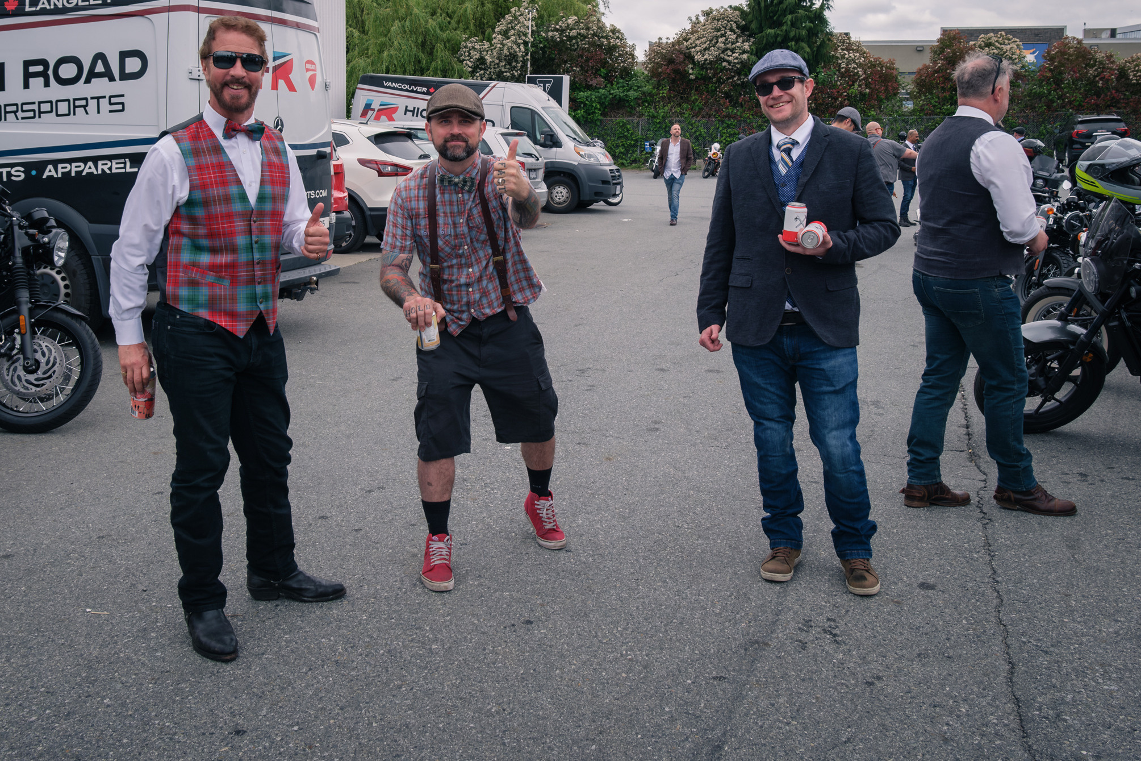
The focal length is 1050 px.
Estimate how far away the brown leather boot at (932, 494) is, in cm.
426.5
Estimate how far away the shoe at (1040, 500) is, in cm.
427.0
